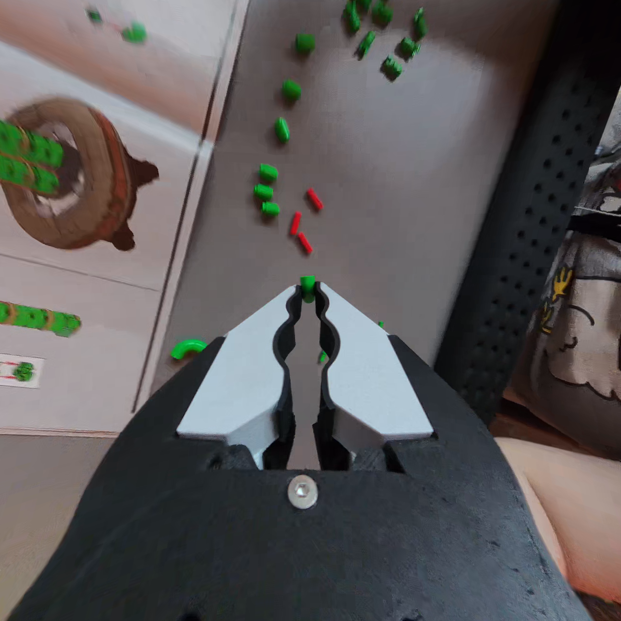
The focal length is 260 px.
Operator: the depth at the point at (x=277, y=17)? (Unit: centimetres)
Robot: The point at (x=277, y=17) sits about 15.7 cm away.
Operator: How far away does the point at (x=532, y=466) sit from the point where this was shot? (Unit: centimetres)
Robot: Roughly 22.6 cm from the viewpoint.
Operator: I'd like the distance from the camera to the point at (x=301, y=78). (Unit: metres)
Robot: Roughly 0.168 m.
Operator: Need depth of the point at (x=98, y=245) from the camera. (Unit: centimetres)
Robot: Roughly 14.5 cm from the viewpoint.
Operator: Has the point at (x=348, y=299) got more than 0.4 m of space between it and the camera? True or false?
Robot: false
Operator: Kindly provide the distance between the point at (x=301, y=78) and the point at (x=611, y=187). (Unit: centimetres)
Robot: The distance is about 33.2 cm.
